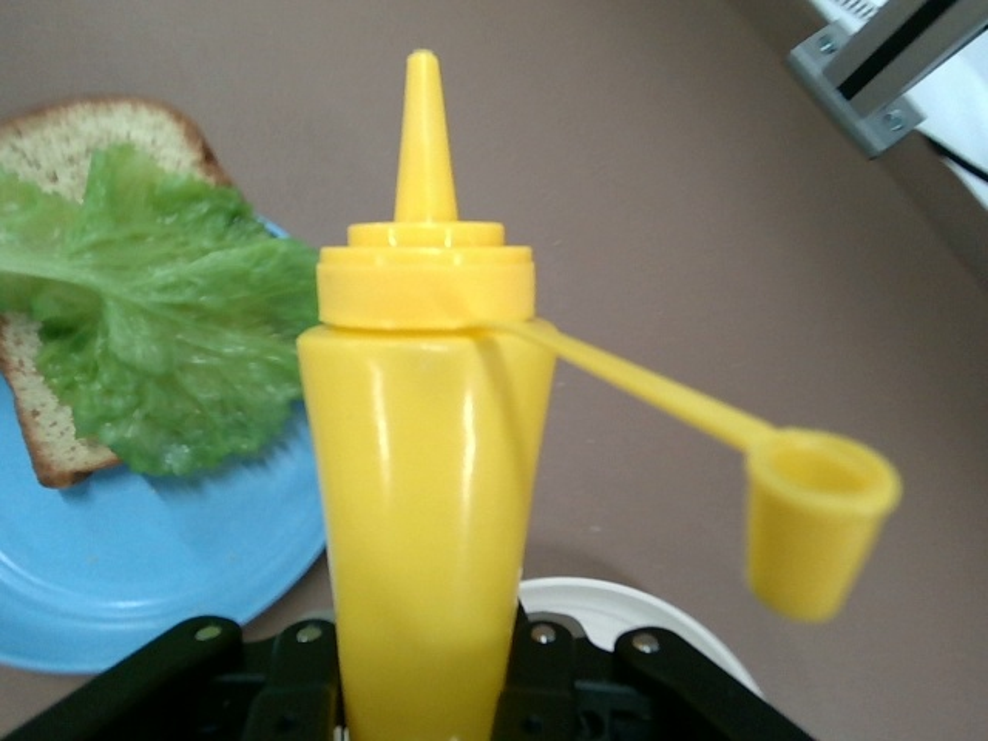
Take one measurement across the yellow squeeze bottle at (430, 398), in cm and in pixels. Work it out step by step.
Real size ≈ 4.0 cm
Edge pixels: (310, 414), (550, 383)
Apparent size = √((550 - 310)² + (414 - 383)²) = 242 px
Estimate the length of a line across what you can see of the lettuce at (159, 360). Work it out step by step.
Real size ≈ 12.5 cm
Edge pixels: (159, 167), (159, 474)
Apparent size = 474 - 167 = 307 px
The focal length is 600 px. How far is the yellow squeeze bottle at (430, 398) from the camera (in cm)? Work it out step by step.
Distance = focal length × real size / apparent size = 600 × 4.0 / 242 = 9.9 cm
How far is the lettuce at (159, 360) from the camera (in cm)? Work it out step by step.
Distance = focal length × real size / apparent size = 600 × 12.5 / 307 = 24.4 cm
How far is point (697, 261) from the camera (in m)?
0.329
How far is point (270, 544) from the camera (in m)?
0.255
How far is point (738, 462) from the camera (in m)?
0.308
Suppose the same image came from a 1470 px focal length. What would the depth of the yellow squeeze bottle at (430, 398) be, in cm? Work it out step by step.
Distance = focal length × real size / apparent size = 1470 × 4.0 / 242 = 24.3 cm
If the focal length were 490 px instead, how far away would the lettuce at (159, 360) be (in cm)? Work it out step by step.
Distance = focal length × real size / apparent size = 490 × 12.5 / 307 = 20.0 cm
